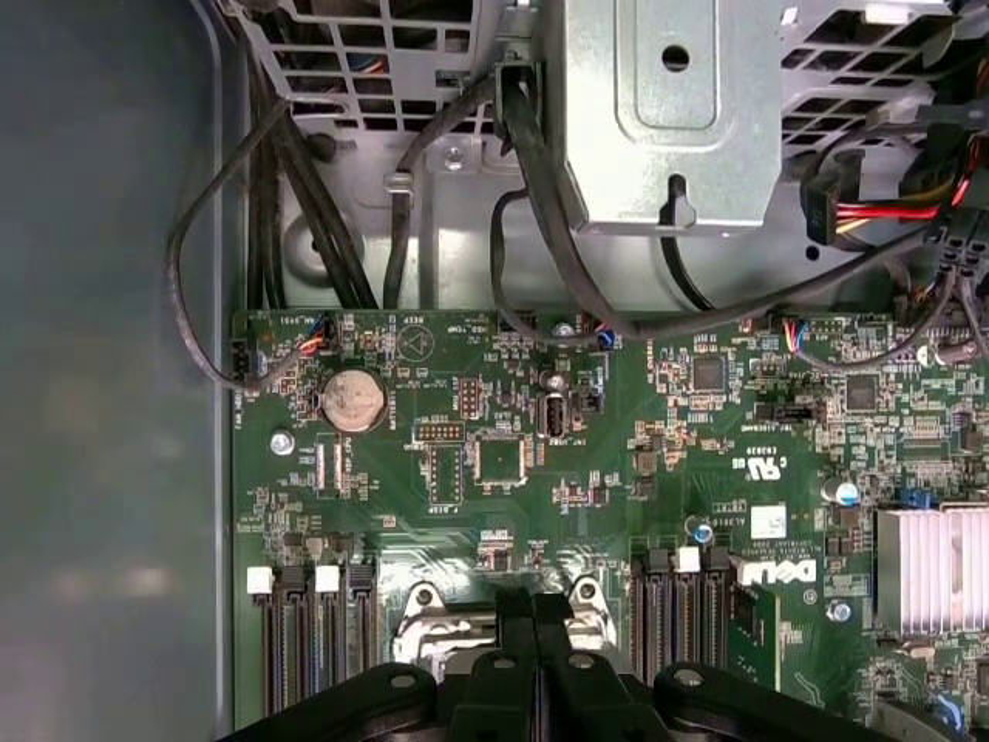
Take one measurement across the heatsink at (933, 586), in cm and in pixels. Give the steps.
True size ≈ 4.3 cm
Edge pixels: (932, 511), (934, 633)
Apparent size = sqrt((934 - 932)^2 + (633 - 511)^2) = 122 px
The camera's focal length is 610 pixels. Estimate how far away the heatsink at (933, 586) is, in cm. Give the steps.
Depth = focal length * true size / apparent size = 610 * 4.3 / 122 = 21.5 cm
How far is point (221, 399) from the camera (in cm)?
19.5
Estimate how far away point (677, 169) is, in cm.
13.0
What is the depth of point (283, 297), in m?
0.216
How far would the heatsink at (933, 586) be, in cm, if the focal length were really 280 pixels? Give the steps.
Depth = focal length * true size / apparent size = 280 * 4.3 / 122 = 9.9 cm
